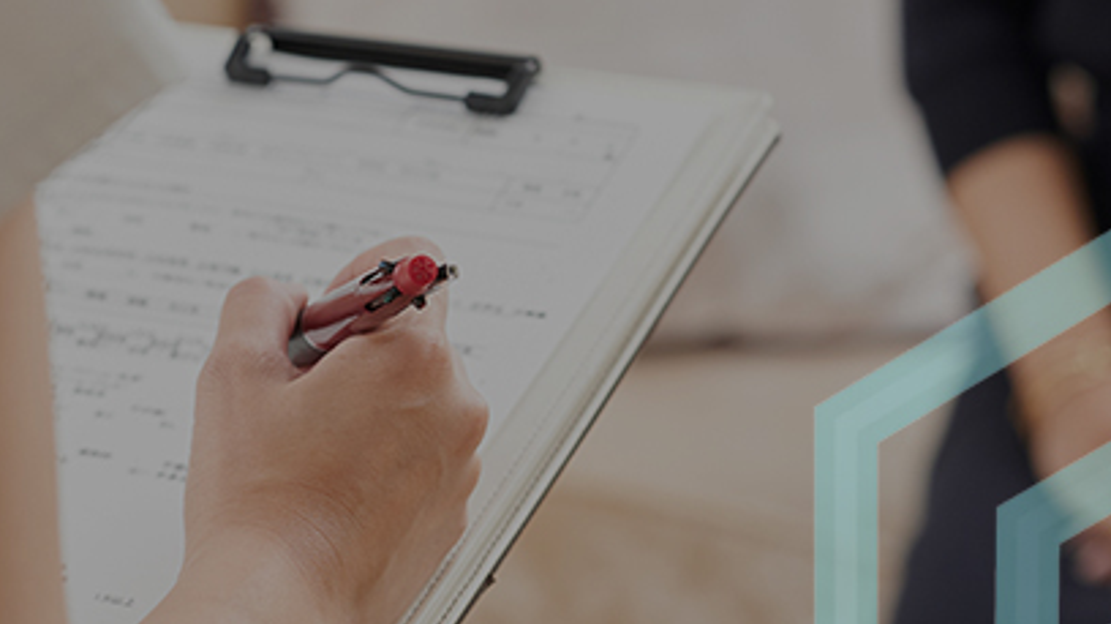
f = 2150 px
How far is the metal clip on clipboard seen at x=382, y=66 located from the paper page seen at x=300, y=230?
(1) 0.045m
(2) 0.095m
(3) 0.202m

(2) 0.095m

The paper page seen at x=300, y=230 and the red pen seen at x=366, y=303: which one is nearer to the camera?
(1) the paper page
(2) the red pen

(2) the red pen

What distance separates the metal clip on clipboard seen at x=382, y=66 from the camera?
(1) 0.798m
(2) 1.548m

(1) 0.798m

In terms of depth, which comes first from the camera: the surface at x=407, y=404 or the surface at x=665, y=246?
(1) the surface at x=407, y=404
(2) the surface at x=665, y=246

(1) the surface at x=407, y=404

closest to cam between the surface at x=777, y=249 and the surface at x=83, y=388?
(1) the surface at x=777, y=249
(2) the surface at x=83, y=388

(2) the surface at x=83, y=388

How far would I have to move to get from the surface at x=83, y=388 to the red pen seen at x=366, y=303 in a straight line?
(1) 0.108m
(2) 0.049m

(1) 0.108m

